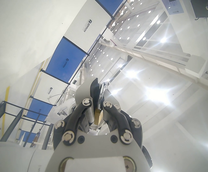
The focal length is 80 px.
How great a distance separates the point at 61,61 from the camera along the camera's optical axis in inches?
109.68

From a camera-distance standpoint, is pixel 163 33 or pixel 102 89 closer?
pixel 102 89

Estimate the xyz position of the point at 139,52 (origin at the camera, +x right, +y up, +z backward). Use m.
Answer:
(2.377, 2.063, -4.749)

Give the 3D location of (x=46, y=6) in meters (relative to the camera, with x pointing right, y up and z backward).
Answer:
(-0.122, 0.175, -0.154)

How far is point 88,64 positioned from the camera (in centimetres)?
760.0

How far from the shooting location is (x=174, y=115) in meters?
3.736

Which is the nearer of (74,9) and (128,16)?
(74,9)

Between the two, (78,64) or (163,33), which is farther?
(163,33)

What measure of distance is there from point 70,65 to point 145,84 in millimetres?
4474

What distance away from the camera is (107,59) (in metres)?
7.145

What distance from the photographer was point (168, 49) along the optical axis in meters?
3.761

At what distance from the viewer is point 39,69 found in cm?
270.1

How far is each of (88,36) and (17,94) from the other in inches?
105.16

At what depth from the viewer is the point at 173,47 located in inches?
142.07

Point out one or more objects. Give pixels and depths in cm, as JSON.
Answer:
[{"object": "lock", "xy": [98, 116], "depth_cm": 11.3}]

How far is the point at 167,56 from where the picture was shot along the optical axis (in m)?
3.867

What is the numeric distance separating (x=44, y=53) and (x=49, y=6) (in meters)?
0.257

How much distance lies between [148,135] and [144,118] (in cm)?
89.5
